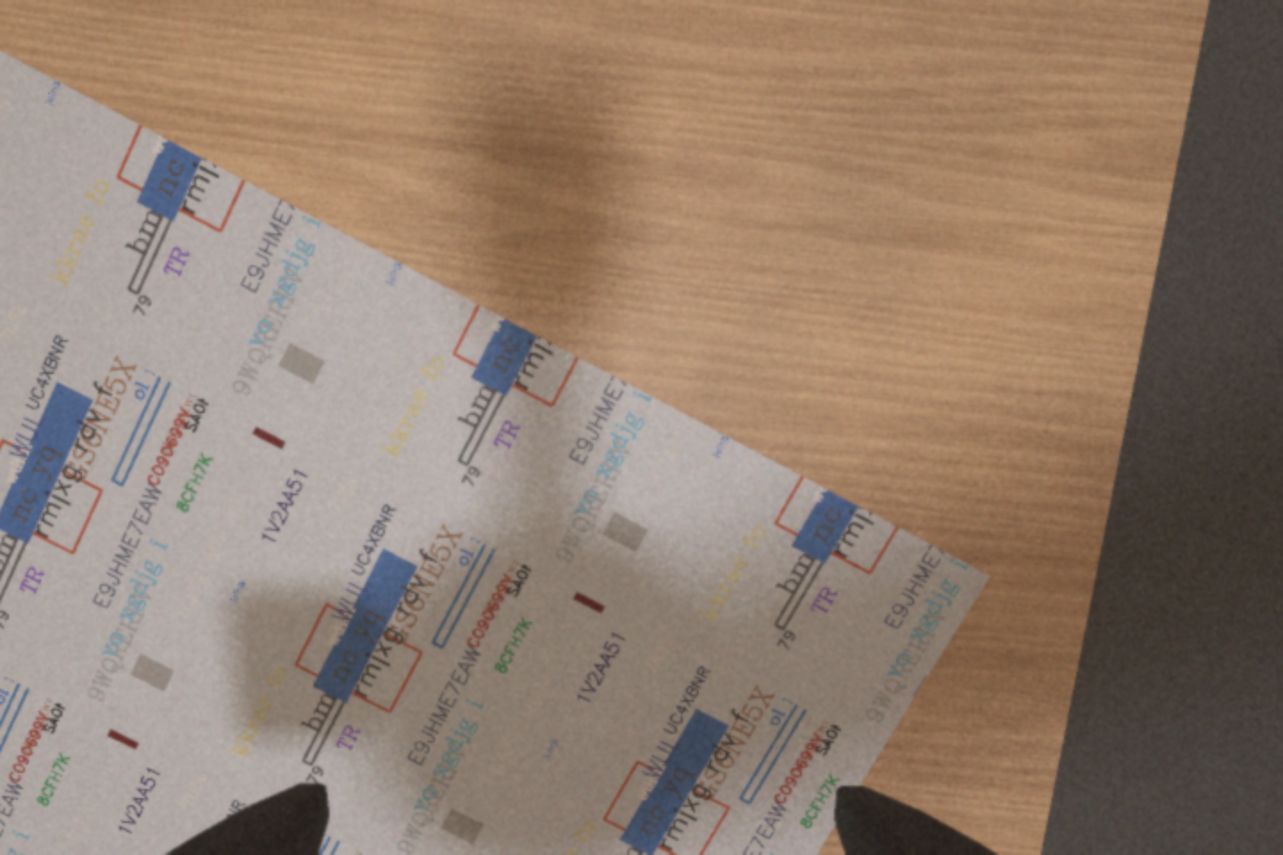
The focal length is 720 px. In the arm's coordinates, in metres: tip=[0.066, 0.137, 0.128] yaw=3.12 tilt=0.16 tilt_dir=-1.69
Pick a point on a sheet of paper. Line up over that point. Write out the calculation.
Sheet of paper: pixel (275, 528)
Going straight down, the gripper lands at: (573, 652)
Gap right in the picture ≈ -0.075 m
Gap up in the picture ≈ 0.033 m
Picture right, in the arm's axes = (cos(yaw), sin(yaw)) = (cos(3.12), sin(3.12)) = (-1.000, 0.022)
Picture up, in the arm's axes = (-sin(yaw), cos(yaw)) = (-0.022, -1.000)
Move = gap right × picture right + gap up × picture up = -0.075 × (-1.000, 0.022) + 0.033 × (-0.022, -1.000) = (0.074, -0.035) m
New position = tip + move = (0.066, 0.137) + (0.074, -0.035) = (0.140, 0.102) m
Distance to move = √(0.074² + (-0.035)²) = 0.082 m
Lined up to begin with (within 0.02 m)? 0.082 ≥ 0.02, so no
